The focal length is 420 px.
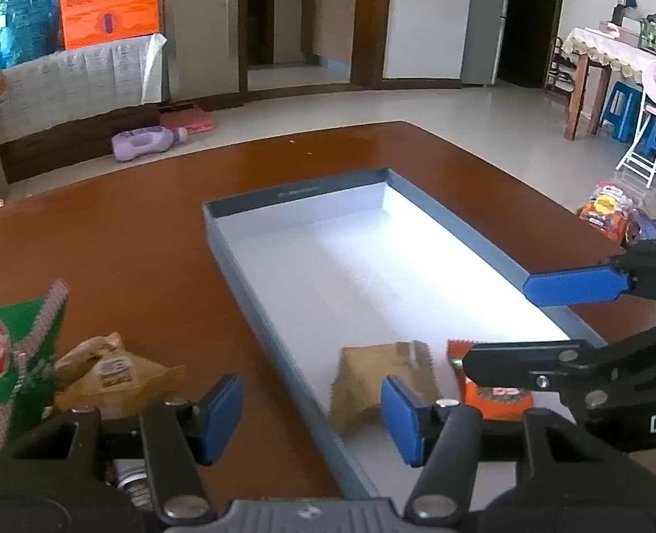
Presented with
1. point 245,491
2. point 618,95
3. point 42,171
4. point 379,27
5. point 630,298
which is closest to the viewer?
point 245,491

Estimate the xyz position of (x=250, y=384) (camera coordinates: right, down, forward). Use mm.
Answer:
(-45, 69, 240)

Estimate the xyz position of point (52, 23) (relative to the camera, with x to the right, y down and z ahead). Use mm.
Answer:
(-1131, -1037, 1258)

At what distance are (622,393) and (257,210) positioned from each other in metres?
0.292

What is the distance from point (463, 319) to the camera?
0.948 feet

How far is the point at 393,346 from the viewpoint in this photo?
0.738 ft

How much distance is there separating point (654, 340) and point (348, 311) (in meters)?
0.204

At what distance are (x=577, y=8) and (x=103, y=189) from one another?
209.77 inches

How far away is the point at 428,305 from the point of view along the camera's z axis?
11.74 inches

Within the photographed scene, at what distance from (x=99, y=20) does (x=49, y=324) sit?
173.0cm

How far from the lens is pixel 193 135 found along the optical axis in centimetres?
183.9

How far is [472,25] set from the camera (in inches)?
121.57

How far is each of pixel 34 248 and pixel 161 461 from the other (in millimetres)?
362

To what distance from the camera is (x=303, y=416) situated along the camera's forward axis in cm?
21.2

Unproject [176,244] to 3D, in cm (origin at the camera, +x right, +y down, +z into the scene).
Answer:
(-12.9, -1.9, 34.6)

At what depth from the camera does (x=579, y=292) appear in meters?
0.198

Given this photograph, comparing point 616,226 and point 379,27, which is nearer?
point 616,226

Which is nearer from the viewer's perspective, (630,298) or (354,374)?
(354,374)

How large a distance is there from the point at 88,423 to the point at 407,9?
3.287 meters

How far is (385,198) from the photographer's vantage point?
1.293ft

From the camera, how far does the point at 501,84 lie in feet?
12.617

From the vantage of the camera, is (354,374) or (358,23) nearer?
(354,374)

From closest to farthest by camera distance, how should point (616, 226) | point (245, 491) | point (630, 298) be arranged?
point (245, 491), point (630, 298), point (616, 226)
